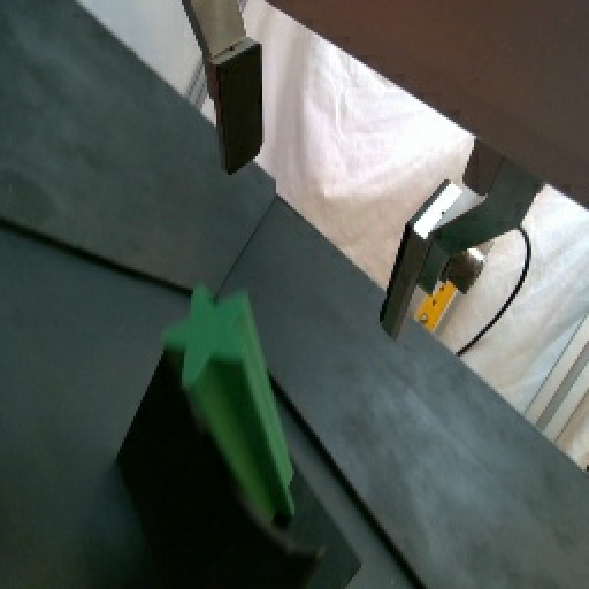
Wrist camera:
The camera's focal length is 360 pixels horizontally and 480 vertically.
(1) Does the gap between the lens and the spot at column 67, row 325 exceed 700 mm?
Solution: No.
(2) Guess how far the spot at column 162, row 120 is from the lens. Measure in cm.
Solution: 46.2 cm.
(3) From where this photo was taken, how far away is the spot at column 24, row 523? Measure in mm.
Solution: 159 mm.
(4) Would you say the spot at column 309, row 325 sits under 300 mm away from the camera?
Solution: No.
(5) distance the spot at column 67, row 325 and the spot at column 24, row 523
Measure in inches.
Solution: 5.6 in.
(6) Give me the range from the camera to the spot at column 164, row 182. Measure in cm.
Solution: 45.6 cm.
